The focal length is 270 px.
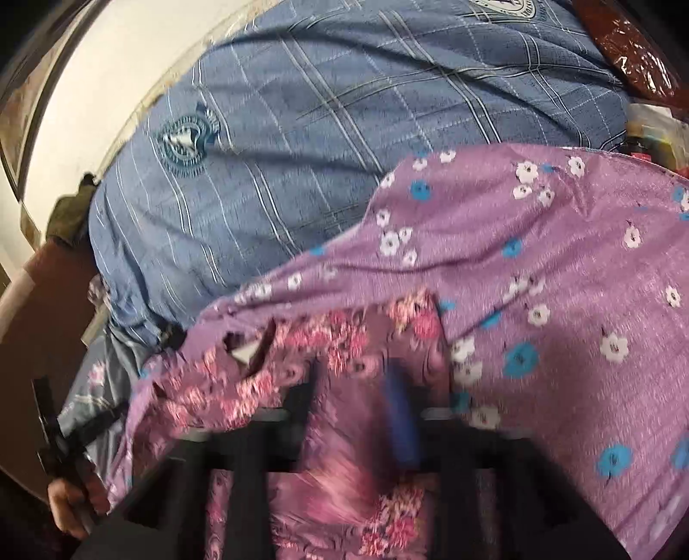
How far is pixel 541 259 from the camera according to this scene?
6.49 inches

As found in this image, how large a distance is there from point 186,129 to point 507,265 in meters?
0.460

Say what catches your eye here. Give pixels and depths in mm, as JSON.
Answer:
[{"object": "purple sheet", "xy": [559, 279], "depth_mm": 153}]

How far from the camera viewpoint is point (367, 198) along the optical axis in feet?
0.999

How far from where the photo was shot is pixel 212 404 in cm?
23.6

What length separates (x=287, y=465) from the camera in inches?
2.89

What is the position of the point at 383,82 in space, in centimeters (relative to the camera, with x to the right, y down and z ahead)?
(4.0, -24.6, 23.4)

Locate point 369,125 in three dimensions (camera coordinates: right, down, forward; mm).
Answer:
(25, -197, 265)

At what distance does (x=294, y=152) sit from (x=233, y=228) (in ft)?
0.470

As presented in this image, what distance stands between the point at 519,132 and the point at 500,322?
0.235 m

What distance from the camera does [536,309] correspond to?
0.505ft

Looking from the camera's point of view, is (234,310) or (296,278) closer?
(296,278)

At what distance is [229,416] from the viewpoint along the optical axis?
21.5 centimetres

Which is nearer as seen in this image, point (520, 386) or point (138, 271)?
point (520, 386)

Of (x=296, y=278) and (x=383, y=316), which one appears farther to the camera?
(x=296, y=278)

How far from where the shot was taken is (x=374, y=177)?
0.955ft

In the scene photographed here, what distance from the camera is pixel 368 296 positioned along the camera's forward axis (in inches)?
10.07

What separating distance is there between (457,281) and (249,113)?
0.329 m
